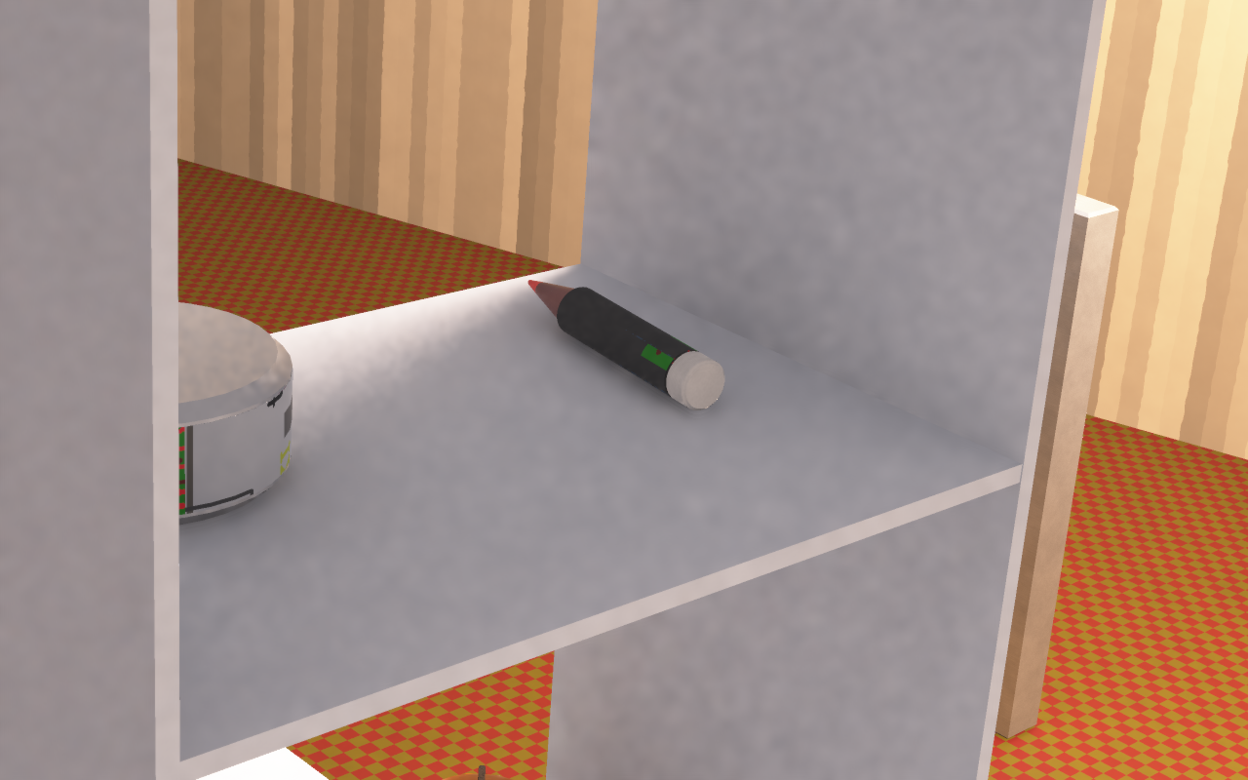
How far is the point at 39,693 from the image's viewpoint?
1.770ft

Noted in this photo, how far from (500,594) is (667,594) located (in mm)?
44

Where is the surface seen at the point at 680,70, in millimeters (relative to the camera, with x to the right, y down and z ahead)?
(18, -105, 765)

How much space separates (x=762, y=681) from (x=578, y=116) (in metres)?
3.70

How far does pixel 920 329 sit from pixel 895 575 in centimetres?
8.3

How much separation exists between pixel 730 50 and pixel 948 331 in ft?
0.39

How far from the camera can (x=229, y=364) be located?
2.052ft

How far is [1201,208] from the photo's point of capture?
3.83m

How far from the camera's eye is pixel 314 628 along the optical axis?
1.858 ft

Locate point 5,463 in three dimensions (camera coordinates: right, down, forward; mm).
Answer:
(-141, 17, 528)

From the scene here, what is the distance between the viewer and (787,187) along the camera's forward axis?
0.74 meters

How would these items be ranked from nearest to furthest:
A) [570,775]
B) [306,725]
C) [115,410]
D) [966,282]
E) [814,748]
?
[115,410] < [306,725] < [966,282] < [814,748] < [570,775]

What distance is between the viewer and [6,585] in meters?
0.54

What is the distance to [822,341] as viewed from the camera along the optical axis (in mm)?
741

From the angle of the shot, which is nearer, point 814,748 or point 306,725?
point 306,725

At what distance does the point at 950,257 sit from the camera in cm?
69.3

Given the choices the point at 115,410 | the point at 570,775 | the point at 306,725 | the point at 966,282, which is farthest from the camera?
the point at 570,775

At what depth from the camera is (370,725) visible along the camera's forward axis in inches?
115.35

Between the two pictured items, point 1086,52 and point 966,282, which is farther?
point 966,282

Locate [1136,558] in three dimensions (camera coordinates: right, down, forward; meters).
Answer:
(0.780, 0.256, 3.534)

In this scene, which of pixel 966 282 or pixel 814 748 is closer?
pixel 966 282

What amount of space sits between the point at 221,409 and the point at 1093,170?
3.45 m

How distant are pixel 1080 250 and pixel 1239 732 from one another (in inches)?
29.41
